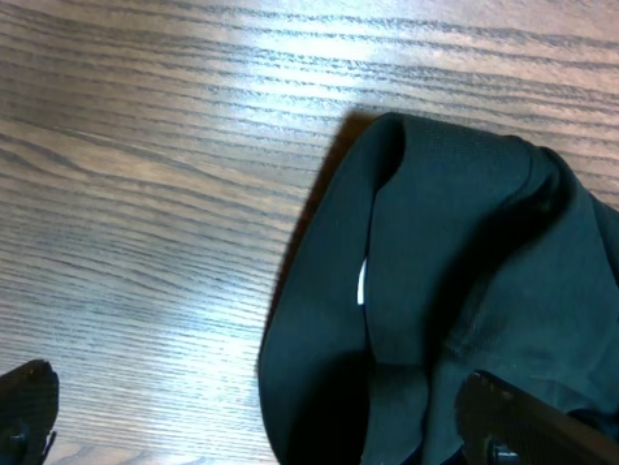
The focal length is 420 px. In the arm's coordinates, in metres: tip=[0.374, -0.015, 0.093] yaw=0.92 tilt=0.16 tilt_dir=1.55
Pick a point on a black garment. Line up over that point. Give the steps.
Black garment: pixel (520, 279)
Where the gripper would land: (228, 231)
Gap right in the image ≈ 0.130 m
Gap up in the image ≈ -0.018 m
Image right, in the arm's axes = (cos(yaw), sin(yaw)) = (cos(0.92), sin(0.92)) = (0.606, 0.796)
Image up, in the arm's axes = (-sin(yaw), cos(yaw)) = (-0.796, 0.606)
Move = gap right * image right + gap up * image up = 0.130 * (0.606, 0.796) + (-0.018) * (-0.796, 0.606) = (0.093, 0.093) m
New position = tip + move = (0.374, -0.015) + (0.093, 0.093) = (0.467, 0.078) m
Length of the move = sqrt(0.093^2 + 0.093^2) = 0.132 m
Lined up before moving (within 0.02 m)? 0.132 >= 0.02, so no
